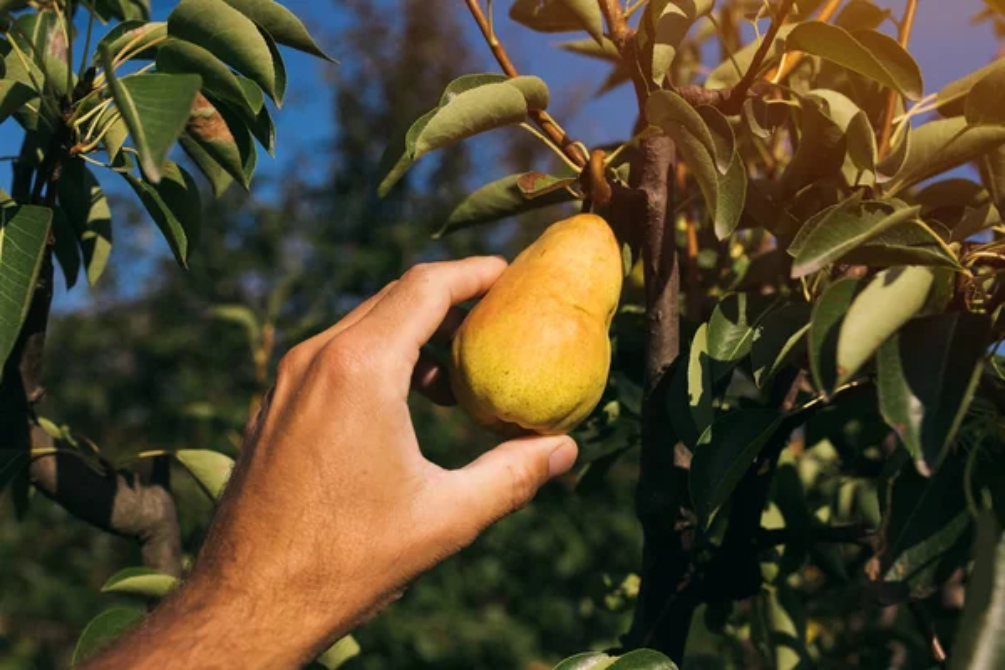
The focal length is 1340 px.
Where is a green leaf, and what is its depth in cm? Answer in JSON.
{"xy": [463, 118], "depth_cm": 51.1}
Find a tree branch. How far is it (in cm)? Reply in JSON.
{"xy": [659, 434], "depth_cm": 57.0}
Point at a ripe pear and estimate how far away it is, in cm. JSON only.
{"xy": [543, 334], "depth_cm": 50.8}
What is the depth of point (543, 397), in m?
0.507
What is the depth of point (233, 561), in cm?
51.3
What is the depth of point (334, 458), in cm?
50.4
